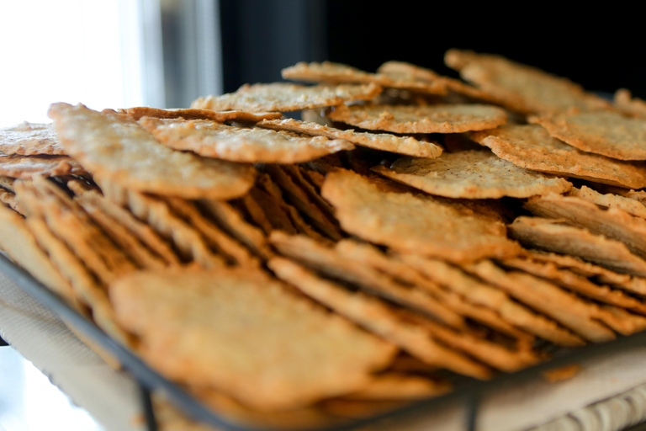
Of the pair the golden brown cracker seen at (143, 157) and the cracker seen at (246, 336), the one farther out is the golden brown cracker.
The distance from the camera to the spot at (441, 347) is 23.3 centimetres.
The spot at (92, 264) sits 25.5 centimetres from the camera.
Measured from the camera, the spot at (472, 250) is 25.7 centimetres away.
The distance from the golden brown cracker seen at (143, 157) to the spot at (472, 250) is 10.5 centimetres.
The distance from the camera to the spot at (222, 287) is 25.0 centimetres.
